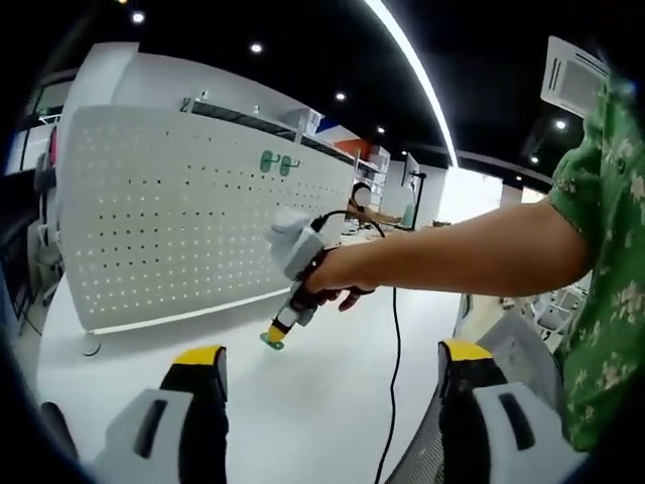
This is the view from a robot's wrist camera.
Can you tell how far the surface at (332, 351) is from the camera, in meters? 0.363
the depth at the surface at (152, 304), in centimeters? 27.5
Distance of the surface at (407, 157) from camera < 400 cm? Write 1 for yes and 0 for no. 1
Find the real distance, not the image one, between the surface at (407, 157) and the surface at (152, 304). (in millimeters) 2187
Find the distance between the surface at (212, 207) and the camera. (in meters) 0.332
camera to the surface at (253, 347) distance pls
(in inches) 12.8
